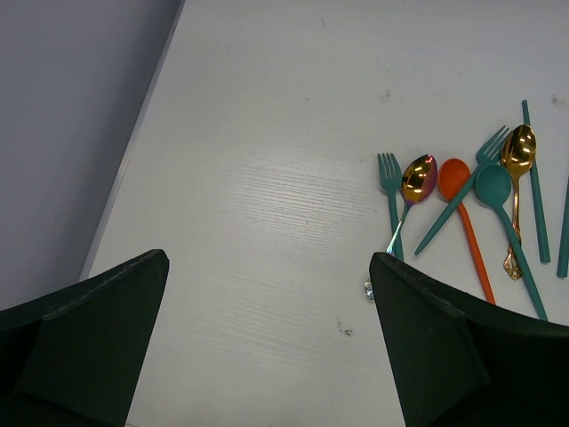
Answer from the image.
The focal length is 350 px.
<question>Is there more horizontal room between the teal spoon seen at (492, 180) and the right edge of the photo than between it and the left edge?</question>
<answer>No</answer>
<question>Suppose the teal fork seen at (389, 171) and the teal spoon seen at (492, 180) switched positions. On which side of the teal fork seen at (389, 171) would the teal spoon seen at (492, 180) then be, right or left?</question>
<answer>Left</answer>
<question>Going left to right through the image, is the teal fork seen at (389, 171) the first of the teal handle seen at (522, 262) and the teal fork seen at (389, 171) you would count?</question>
<answer>Yes</answer>
<question>From the middle of the image, which direction, left or right, should a sideways sweep go so that it meets the orange spoon seen at (453, 173) on its way to the border?</question>
<answer>Right</answer>
<question>If objects in the photo were listed from top to bottom, which of the teal handle seen at (522, 262) or the teal fork seen at (389, 171) would come later?</question>
<answer>The teal handle</answer>
<question>Between saying the gold spoon seen at (518, 151) is on the photo's right and saying it is on the photo's left, which is the mistake, the first or the second?</question>
<answer>The second</answer>
